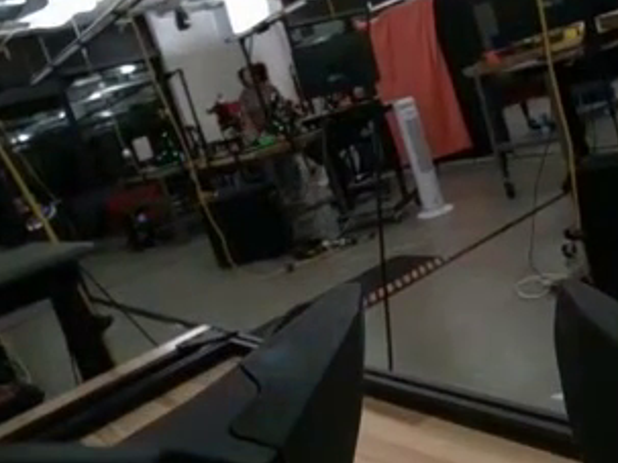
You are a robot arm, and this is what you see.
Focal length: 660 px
viewer distance to the surface at (435,268) ... 3.52 metres.
direct distance the surface at (107,427)–the surface at (339,227) ... 4.00 metres.
viewer distance to the surface at (482,292) ... 3.01 metres.
the surface at (223,3) z-depth ... 5.38 metres.
